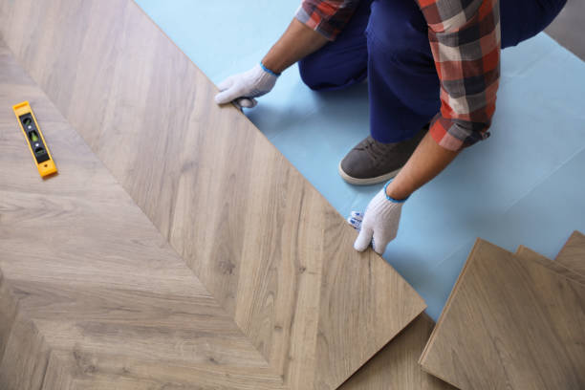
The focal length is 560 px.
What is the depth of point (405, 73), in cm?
135.8
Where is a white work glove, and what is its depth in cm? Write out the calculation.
Position in the image: (377, 223)
Edges: (360, 250), (391, 198)
Size in the image = √((391 - 360)² + (250 - 198)²) = 61 px
True size ≈ 14.7 cm
Depth = focal length × true size / size in the image = 560 × 14.7 / 61 = 135.0 cm
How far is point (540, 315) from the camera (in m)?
1.29
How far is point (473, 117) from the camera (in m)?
1.13
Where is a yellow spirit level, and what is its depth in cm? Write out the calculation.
Position in the image: (34, 139)
Edges: (19, 103), (50, 174)
Size in the image = √((50 - 19)² + (174 - 103)²) = 77 px
True size ≈ 19.9 cm
Depth = focal length × true size / size in the image = 560 × 19.9 / 77 = 144.7 cm
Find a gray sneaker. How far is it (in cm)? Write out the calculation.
Position in the image: (378, 160)
Edges: (339, 174), (427, 130)
Size in the image = √((427 - 339)² + (174 - 130)²) = 98 px
True size ≈ 28.1 cm
Depth = focal length × true size / size in the image = 560 × 28.1 / 98 = 160.6 cm
